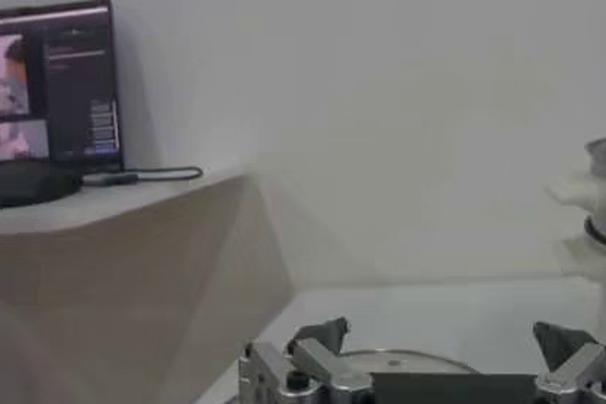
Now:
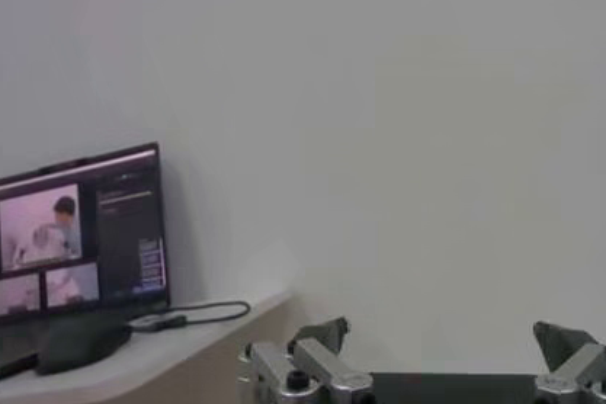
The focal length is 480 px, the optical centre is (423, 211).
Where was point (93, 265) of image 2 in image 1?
[42, 122]
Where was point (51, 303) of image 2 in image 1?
out of view
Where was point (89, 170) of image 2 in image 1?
[34, 21]
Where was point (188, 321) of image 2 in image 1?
[139, 178]
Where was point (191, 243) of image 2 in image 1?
[145, 110]
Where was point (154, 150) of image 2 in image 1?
[107, 7]
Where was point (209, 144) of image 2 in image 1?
[168, 8]
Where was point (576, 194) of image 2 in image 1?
[529, 99]
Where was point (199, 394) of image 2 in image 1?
[152, 259]
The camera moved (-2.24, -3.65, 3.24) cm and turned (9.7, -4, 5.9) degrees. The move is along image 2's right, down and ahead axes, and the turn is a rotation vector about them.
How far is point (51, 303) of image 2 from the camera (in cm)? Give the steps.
Match in image 1: out of view, so can't triangulate
Depth by eye ~ 76.4 cm
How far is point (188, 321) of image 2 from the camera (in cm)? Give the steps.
Match in image 1: (139, 178)
Lens distortion: small
Corrected for the turn = (139, 178) rotated by (-9.7, 4, -5.9) degrees = (183, 286)
Disparity in y = 286 - 321 = -35 px
Pixels from centre = 286 - 211 = 75 px
Depth = (focal length * move down - pixels from centre * move ahead) / disparity = (480 * (-3.65) - 75 * 3.24) / (-35) = (-1752 - 243) / (-35) = -1995 / (-35) = 57.0 cm
